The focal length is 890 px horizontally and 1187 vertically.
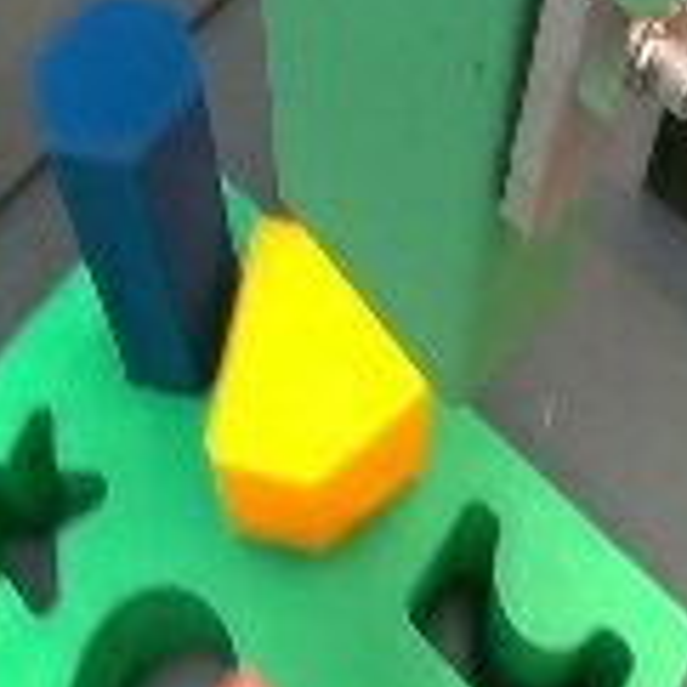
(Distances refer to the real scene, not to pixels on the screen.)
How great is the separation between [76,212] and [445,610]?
0.169 m

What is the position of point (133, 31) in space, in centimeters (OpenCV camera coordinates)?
(-6.0, -6.7, 24.7)

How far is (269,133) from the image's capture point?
426 mm

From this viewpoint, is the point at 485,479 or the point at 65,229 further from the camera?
the point at 65,229

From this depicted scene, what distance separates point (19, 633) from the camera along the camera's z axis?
11.33 inches

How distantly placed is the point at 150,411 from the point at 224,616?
6.2cm

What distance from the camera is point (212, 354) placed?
31.0cm

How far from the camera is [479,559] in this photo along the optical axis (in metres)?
0.323

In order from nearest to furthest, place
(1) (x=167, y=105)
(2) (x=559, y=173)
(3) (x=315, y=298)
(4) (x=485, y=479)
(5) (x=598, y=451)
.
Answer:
(2) (x=559, y=173) < (1) (x=167, y=105) < (3) (x=315, y=298) < (4) (x=485, y=479) < (5) (x=598, y=451)

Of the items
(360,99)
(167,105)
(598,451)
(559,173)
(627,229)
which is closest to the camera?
(559,173)

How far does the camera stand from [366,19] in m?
0.149

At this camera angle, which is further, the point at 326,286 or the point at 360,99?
the point at 326,286

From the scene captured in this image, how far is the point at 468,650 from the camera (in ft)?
1.065

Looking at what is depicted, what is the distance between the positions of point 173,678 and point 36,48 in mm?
226

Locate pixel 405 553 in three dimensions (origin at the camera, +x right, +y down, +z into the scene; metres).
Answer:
(0.020, 0.049, 0.292)

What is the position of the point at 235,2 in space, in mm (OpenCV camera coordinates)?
(-57, -136, 460)

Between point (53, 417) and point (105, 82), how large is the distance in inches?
4.51

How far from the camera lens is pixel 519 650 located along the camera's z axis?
0.290 metres

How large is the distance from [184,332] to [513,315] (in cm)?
13.3

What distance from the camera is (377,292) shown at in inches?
7.84

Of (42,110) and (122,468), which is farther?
(122,468)

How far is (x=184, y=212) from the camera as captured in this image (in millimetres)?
259
